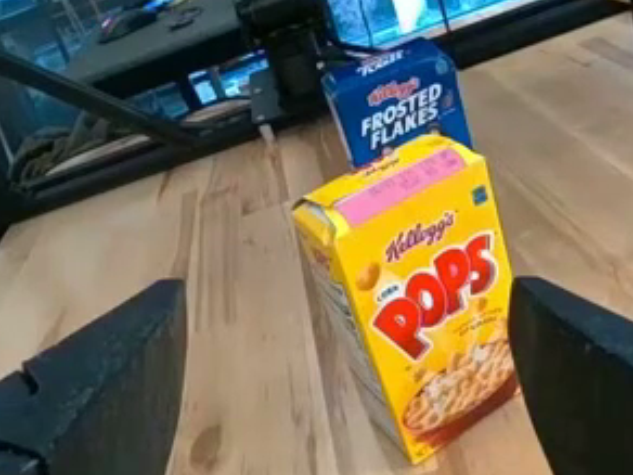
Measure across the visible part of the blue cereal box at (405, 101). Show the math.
Physical span ≈ 7.4 cm
Edge pixels: (337, 118), (457, 89)
Span in pixels = √((457 - 337)² + (118 - 89)²) = 123 px
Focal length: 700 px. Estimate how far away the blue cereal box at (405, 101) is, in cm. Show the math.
Depth = focal length × physical span / span in pixels = 700 × 7.4 / 123 = 42.1 cm
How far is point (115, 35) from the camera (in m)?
1.294
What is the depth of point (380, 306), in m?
0.277
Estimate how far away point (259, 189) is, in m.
0.639
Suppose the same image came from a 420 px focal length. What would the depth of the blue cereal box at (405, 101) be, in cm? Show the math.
Depth = focal length × physical span / span in pixels = 420 × 7.4 / 123 = 25.3 cm
